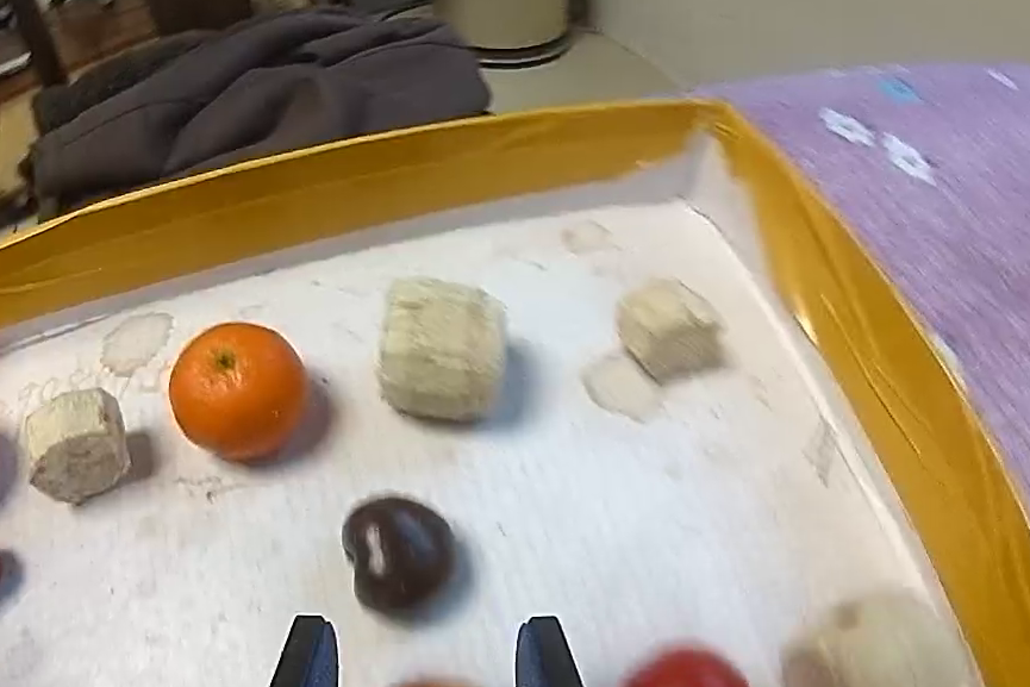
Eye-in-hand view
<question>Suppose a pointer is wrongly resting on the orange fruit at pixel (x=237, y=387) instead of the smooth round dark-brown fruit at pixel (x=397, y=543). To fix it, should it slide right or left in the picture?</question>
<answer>right</answer>
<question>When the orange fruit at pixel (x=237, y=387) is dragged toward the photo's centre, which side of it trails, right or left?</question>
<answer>left</answer>
